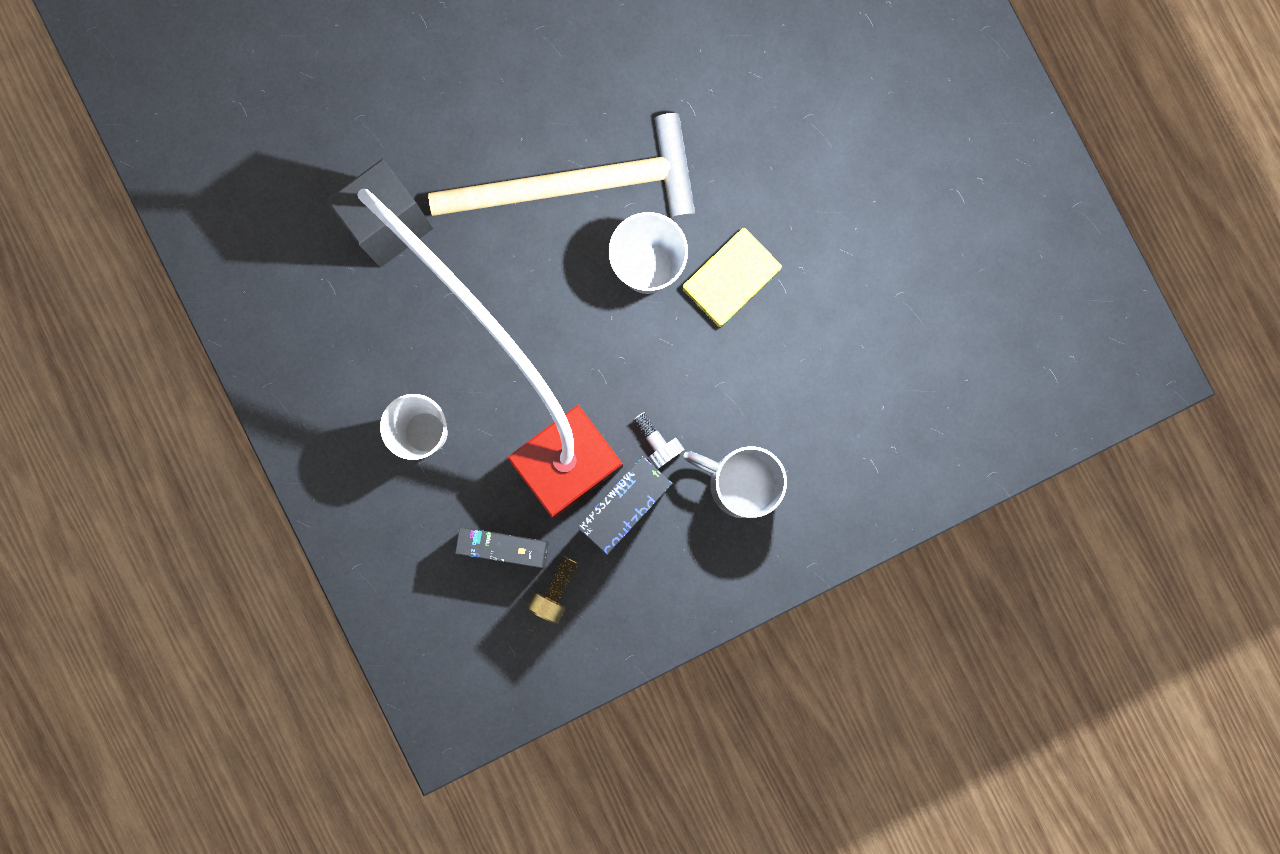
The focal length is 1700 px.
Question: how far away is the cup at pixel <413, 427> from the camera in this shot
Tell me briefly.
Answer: Somewhere near 1.82 meters.

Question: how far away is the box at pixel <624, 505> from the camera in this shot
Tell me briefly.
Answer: Somewhere near 1.64 meters.

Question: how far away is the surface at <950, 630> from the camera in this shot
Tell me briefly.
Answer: Somewhere near 2.57 meters.

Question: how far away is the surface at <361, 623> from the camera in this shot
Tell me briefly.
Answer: Somewhere near 1.81 meters.

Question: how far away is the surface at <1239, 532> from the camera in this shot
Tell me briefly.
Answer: Somewhere near 2.58 meters.

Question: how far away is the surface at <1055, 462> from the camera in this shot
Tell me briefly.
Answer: Somewhere near 1.83 meters.

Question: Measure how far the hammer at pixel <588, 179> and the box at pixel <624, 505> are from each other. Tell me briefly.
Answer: The distance is about 0.39 meters.

